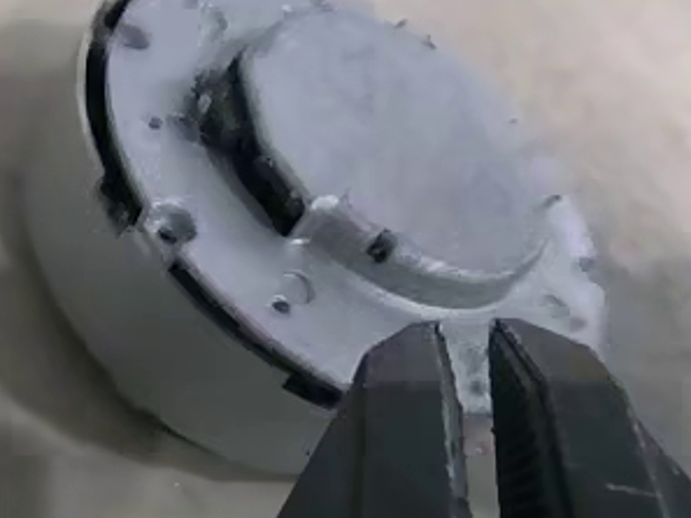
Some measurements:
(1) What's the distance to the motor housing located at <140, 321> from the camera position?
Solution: 129 mm
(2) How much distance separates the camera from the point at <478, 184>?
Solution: 153 mm
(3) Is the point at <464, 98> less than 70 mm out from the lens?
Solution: No
